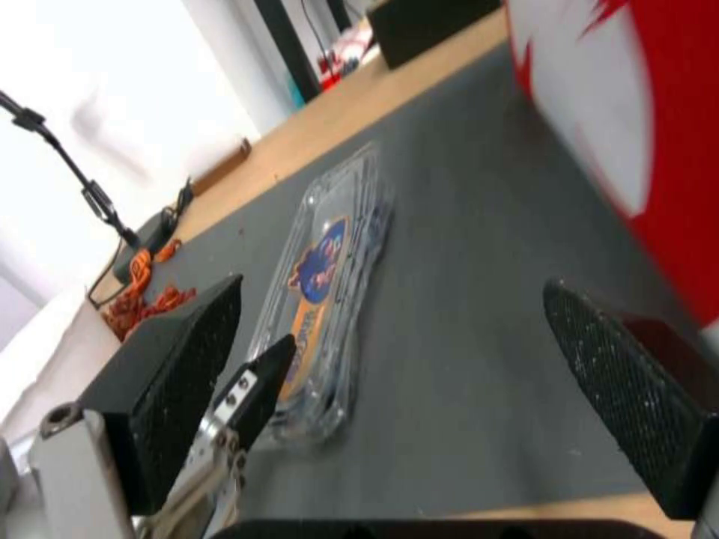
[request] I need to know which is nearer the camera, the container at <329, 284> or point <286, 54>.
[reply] container at <329, 284>
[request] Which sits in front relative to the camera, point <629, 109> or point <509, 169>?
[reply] point <629, 109>
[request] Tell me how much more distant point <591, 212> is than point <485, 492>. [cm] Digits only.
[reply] 5.4
